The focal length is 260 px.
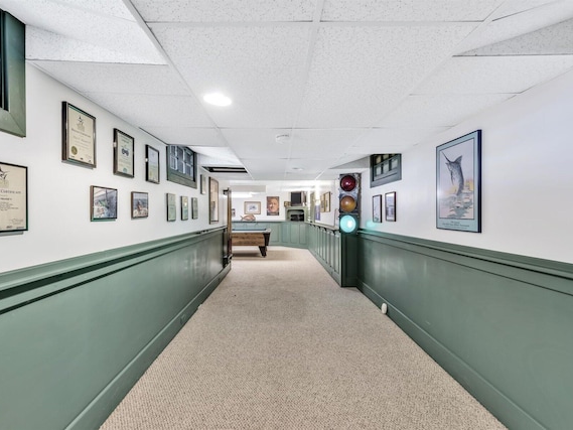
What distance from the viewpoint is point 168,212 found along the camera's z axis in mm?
3091

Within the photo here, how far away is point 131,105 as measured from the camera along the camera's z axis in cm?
193

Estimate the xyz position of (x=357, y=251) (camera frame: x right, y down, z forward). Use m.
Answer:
(1.34, 0.68, 4.89)

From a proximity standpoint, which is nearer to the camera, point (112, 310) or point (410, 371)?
point (112, 310)

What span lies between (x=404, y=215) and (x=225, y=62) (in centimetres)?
289

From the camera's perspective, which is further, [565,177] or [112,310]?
[112,310]

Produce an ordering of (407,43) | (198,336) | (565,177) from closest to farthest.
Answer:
(407,43)
(565,177)
(198,336)

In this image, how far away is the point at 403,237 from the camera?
330 centimetres

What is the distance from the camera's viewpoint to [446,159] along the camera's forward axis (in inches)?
100

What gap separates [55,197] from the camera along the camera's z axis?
1.54 m

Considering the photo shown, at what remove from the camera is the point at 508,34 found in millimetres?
1297

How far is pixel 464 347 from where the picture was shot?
2162 mm

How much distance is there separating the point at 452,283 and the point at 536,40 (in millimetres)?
1830

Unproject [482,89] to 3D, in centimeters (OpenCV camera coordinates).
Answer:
(130, -83, 173)

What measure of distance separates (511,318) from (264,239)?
22.9 ft

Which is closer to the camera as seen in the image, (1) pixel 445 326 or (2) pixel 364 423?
(2) pixel 364 423

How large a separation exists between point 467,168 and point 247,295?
3.63 meters

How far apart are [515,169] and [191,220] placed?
12.3 ft

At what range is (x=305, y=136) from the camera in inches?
109

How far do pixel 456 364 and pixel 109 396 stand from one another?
2711 millimetres

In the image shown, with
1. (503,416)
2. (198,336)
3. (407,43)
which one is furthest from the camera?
(198,336)

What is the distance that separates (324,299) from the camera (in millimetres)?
4246

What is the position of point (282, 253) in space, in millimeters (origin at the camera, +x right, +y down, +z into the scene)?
(-148, 1352, 9187)
